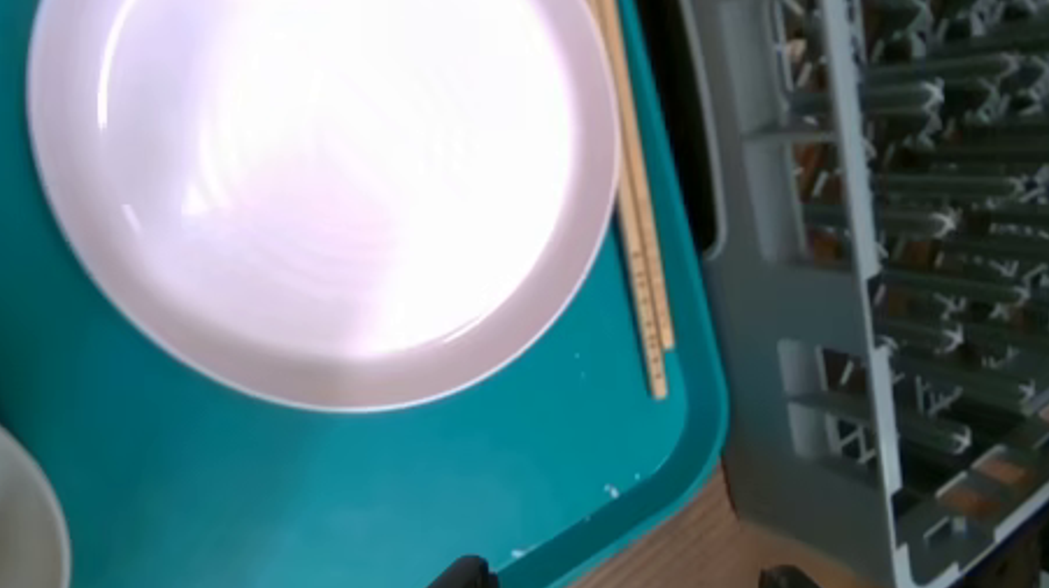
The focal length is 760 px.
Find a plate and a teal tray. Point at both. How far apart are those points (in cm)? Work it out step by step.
Plate: at (326, 105), depth ≈ 25.5 cm
Teal tray: at (268, 519), depth ≈ 27.3 cm
Offset across the image ≈ 14.8 cm
Depth offset = 27.3 − 25.5 = 1.8 cm
Total distance = √(offset across the image² + depth offset²) = √(14.8² + 1.8²) = 14.9 cm
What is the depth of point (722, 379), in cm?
36.0
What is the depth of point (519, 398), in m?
0.319
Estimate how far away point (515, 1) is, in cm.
27.9
